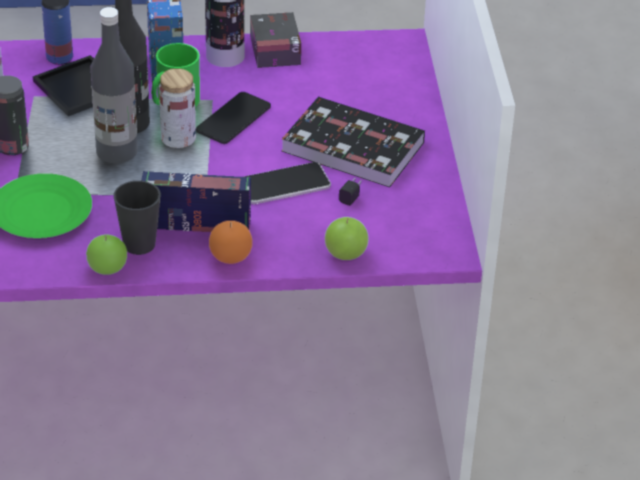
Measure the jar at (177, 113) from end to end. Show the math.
True size ≈ 14.6 cm
Edge pixels: (176, 69), (178, 147)
Size in the image = √((178 - 176)² + (147 - 69)²) = 78 px
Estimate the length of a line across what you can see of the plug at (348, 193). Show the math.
True size ≈ 4.4 cm
Edge pixels: (341, 202), (357, 183)
Size in the image = √((357 - 341)² + (202 - 183)²) = 25 px
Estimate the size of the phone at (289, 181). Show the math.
True size ≈ 14.0 cm
Edge pixels: (251, 189), (325, 174)
Size in the image = √((325 - 251)² + (189 - 174)²) = 76 px
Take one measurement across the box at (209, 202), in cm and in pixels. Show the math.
True size ≈ 15.5 cm
Edge pixels: (160, 200), (250, 205)
Size in the image = √((250 - 160)² + (205 - 200)²) = 90 px
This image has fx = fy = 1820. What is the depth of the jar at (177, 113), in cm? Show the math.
Distance = focal length · true size / size in the image = 1820 · 14.6 / 78 = 340.7 cm
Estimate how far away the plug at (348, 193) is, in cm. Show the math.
Distance = focal length · true size / size in the image = 1820 · 4.4 / 25 = 320.3 cm
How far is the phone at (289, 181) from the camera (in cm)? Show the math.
Distance = focal length · true size / size in the image = 1820 · 14.0 / 76 = 335.3 cm
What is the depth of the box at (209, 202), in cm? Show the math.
Distance = focal length · true size / size in the image = 1820 · 15.5 / 90 = 313.4 cm
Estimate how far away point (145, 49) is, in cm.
326.9
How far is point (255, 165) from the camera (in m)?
3.302
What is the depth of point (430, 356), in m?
3.748
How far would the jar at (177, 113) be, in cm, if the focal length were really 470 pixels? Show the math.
Distance = focal length · true size / size in the image = 470 · 14.6 / 78 = 88.0 cm
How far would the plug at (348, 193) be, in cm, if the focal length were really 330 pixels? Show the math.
Distance = focal length · true size / size in the image = 330 · 4.4 / 25 = 58.1 cm
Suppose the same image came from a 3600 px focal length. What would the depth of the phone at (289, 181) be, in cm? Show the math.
Distance = focal length · true size / size in the image = 3600 · 14.0 / 76 = 663.2 cm
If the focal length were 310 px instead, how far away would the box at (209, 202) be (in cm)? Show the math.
Distance = focal length · true size / size in the image = 310 · 15.5 / 90 = 53.4 cm
